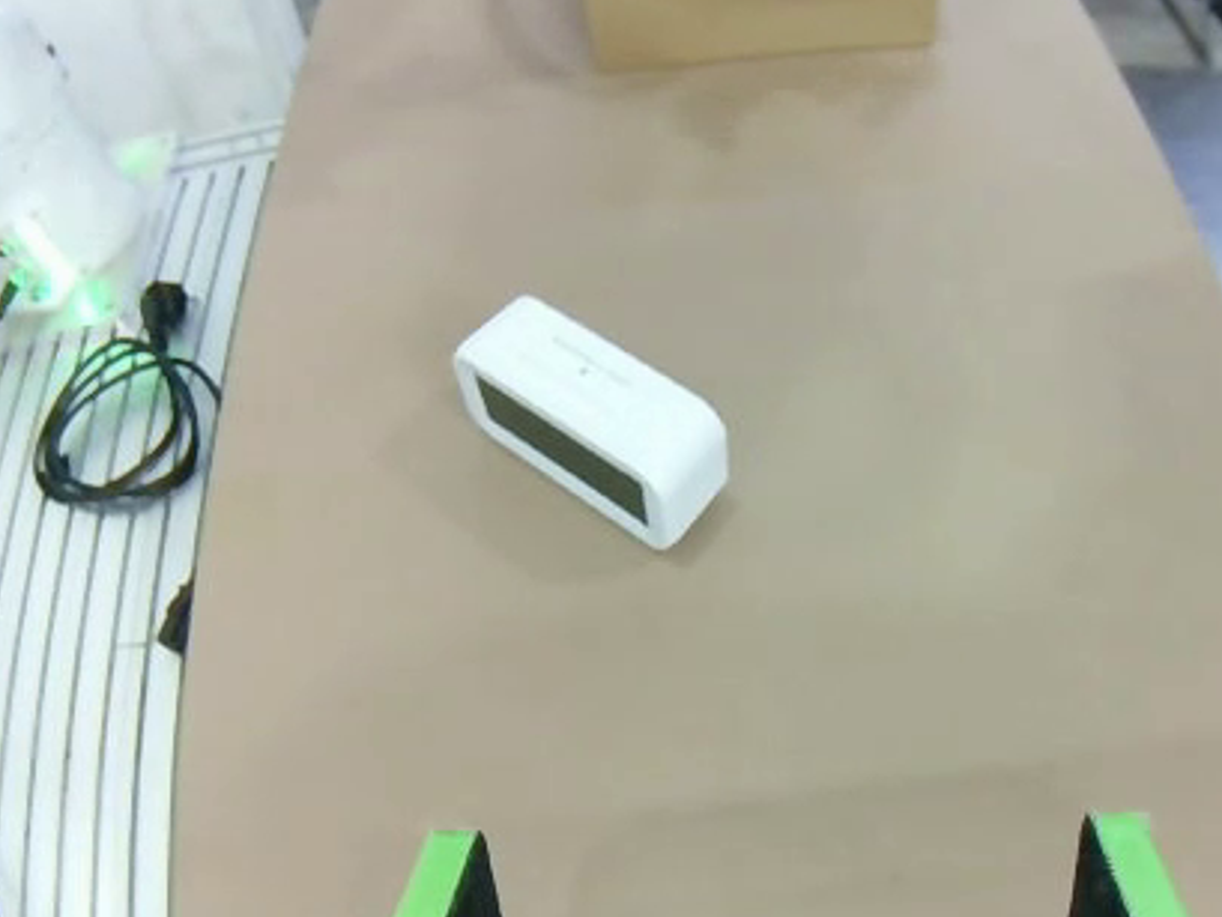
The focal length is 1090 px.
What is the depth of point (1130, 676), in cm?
49.9
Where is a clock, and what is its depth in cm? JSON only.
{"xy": [593, 422], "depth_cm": 48.2}
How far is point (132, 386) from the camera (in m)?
0.749
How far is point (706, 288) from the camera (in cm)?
61.0
